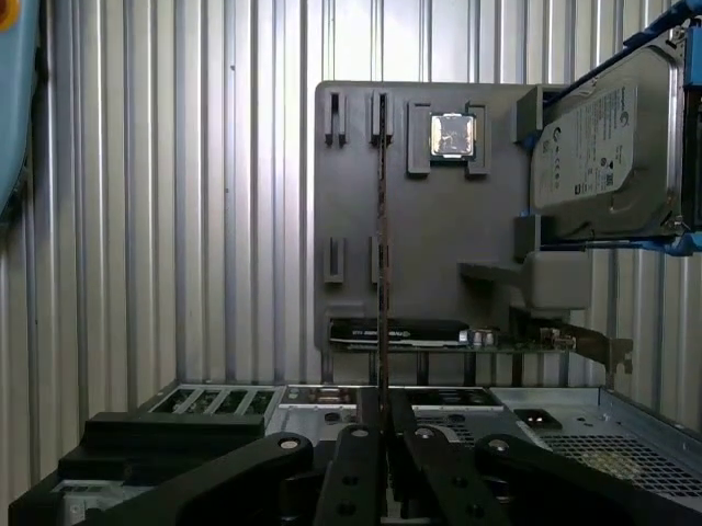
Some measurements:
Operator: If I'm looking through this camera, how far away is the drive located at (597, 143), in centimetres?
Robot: 25.5 cm
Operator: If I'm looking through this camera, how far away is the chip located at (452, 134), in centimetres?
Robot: 32.9 cm
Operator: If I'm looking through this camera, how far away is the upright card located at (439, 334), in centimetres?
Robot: 27.5 cm
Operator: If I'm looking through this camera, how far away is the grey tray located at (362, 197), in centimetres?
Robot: 34.1 cm
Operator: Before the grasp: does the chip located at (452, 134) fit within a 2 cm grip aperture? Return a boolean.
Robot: false
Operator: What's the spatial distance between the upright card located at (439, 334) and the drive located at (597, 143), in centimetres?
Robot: 14.9 cm
